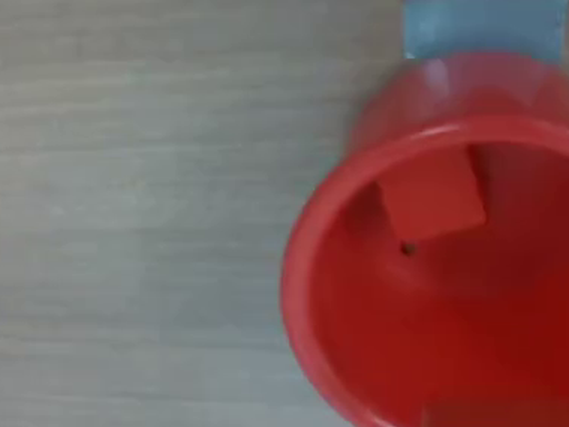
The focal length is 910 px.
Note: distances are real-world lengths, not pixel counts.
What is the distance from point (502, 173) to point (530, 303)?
40 millimetres

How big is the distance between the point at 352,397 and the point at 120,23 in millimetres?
127

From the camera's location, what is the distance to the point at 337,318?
23.5 centimetres

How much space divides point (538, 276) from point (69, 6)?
0.522 feet

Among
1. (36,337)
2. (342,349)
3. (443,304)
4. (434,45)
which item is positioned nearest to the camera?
(342,349)

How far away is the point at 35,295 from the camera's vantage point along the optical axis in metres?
0.318

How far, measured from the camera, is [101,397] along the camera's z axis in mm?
336

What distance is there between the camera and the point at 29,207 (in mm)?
302

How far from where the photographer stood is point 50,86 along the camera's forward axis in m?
0.280

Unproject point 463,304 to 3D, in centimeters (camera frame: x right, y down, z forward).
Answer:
(5.5, 2.8, 27.7)

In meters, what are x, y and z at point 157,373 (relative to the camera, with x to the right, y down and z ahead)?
(-0.045, 0.057, 0.327)

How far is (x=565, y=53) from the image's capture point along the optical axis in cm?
25.2

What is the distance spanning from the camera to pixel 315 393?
32.1 centimetres

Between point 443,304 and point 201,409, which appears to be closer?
point 443,304

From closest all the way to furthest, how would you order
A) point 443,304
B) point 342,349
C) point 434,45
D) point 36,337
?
1. point 342,349
2. point 434,45
3. point 443,304
4. point 36,337

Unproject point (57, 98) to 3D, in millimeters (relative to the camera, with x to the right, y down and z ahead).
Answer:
(-69, -35, 282)

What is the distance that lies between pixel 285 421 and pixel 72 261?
0.309ft

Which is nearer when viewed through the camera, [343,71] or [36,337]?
[343,71]

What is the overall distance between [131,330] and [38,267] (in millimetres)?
38

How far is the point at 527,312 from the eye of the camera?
0.267 meters

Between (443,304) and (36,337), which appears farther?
(36,337)

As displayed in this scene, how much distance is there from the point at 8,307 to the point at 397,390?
0.498 feet

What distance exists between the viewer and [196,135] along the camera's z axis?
28.1 cm
